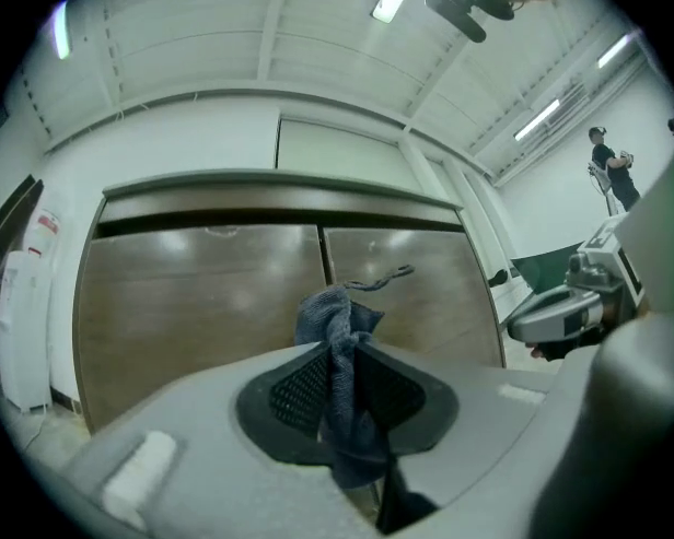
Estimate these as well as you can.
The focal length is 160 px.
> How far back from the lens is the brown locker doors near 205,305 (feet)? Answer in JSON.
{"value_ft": 0.5}
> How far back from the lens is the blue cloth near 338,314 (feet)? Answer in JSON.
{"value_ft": 0.3}
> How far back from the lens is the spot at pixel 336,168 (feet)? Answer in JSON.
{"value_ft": 4.2}
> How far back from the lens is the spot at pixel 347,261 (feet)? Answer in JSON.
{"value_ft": 0.7}
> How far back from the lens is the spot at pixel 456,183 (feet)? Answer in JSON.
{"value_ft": 6.7}
